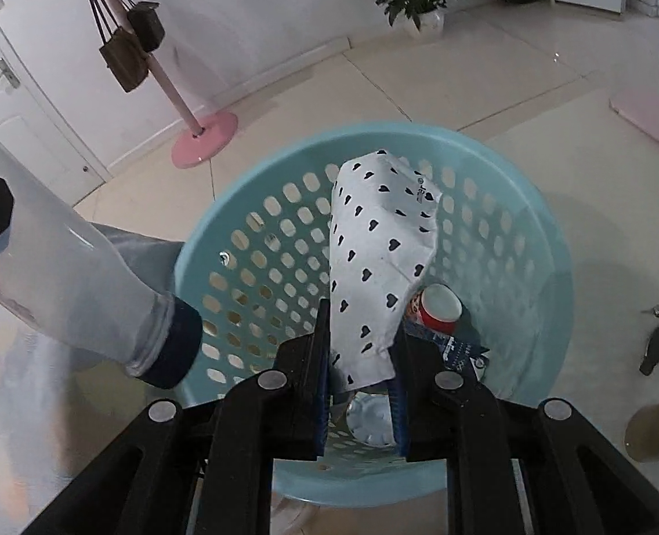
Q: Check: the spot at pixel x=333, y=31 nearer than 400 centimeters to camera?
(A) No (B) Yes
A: (B) Yes
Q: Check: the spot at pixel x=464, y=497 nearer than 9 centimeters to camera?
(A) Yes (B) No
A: (A) Yes
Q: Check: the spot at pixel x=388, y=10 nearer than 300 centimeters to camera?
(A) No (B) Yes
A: (B) Yes
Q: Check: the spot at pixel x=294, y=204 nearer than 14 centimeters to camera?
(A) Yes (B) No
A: (B) No
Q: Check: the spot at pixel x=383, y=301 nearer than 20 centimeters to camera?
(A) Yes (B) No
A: (A) Yes
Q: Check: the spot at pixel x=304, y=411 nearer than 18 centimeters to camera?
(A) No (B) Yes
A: (B) Yes
